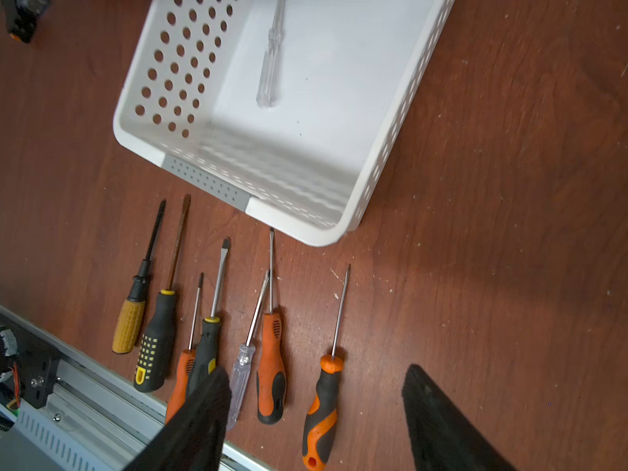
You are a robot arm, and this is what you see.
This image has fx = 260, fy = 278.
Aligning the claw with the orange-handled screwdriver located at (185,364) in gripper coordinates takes 127 millimeters to the left and 140 millimeters down.
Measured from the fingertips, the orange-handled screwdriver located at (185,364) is 222 millimeters away.
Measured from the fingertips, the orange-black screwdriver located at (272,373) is 151 millimeters away.
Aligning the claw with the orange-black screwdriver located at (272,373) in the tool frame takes 37 millimeters to the left and 117 millimeters down.
